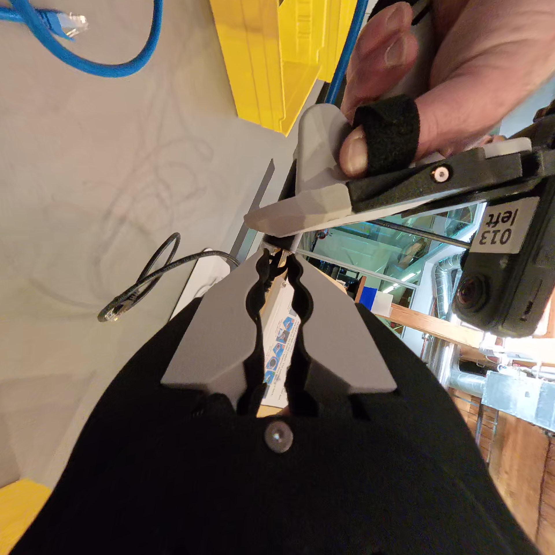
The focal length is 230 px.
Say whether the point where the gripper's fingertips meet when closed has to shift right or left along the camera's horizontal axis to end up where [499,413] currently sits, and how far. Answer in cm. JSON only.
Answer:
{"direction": "right", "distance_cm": 234.7}

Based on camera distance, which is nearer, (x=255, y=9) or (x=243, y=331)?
(x=243, y=331)

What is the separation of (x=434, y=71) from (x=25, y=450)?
0.495m

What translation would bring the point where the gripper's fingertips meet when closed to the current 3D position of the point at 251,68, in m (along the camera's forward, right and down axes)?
(0.194, -0.039, -0.297)

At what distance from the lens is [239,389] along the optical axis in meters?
0.071

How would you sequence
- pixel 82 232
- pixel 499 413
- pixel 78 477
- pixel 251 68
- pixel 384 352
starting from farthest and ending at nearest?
1. pixel 499 413
2. pixel 251 68
3. pixel 82 232
4. pixel 384 352
5. pixel 78 477

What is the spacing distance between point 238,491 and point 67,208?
11.46 inches

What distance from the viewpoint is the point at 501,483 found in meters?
2.242

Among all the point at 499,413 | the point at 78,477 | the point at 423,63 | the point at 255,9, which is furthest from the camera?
the point at 499,413

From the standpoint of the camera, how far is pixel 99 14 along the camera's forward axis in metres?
0.202

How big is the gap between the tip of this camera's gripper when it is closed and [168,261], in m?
0.292

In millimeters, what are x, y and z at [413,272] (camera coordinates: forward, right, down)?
(4595, 2684, -94)

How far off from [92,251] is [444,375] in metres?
3.431

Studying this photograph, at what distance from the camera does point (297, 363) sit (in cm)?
7.8

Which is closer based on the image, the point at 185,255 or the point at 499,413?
the point at 185,255

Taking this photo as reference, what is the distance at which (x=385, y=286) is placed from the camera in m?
4.832

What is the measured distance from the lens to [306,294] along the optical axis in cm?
9.7

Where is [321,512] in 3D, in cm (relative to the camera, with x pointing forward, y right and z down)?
(4.0, 0.8, 4.0)

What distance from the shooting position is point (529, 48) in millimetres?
93

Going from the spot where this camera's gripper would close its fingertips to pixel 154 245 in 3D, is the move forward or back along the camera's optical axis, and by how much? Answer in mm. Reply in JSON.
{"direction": "forward", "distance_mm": 195}

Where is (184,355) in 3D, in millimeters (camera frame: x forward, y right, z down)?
(71, -28, 24)

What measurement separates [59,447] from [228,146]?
1.739 ft

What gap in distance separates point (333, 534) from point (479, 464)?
36 millimetres

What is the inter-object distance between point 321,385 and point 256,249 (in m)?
0.729

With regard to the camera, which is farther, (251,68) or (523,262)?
(251,68)

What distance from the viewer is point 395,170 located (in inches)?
4.21

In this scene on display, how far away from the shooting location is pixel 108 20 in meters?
0.210
